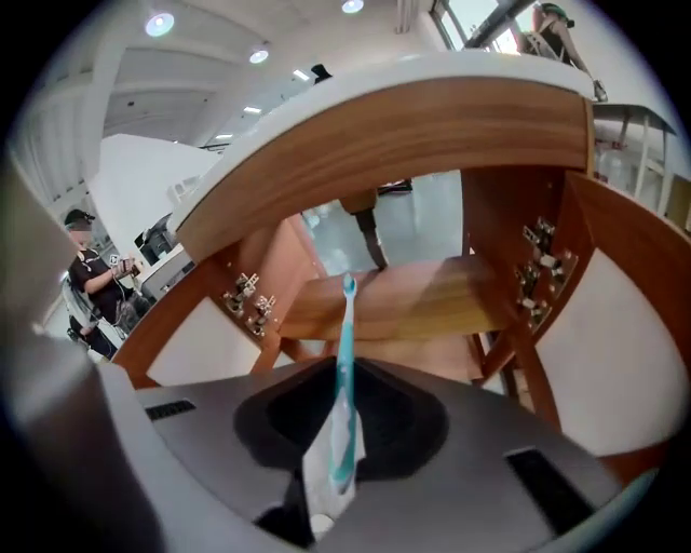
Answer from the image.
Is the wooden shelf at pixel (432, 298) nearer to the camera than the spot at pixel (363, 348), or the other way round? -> The wooden shelf at pixel (432, 298).
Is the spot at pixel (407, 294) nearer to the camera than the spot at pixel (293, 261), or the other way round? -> The spot at pixel (407, 294).
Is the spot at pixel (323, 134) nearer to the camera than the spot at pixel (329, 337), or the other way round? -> The spot at pixel (323, 134).
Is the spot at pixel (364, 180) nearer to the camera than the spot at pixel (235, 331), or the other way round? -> The spot at pixel (364, 180).
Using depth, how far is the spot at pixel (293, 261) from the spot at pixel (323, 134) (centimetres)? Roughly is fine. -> 46 cm.
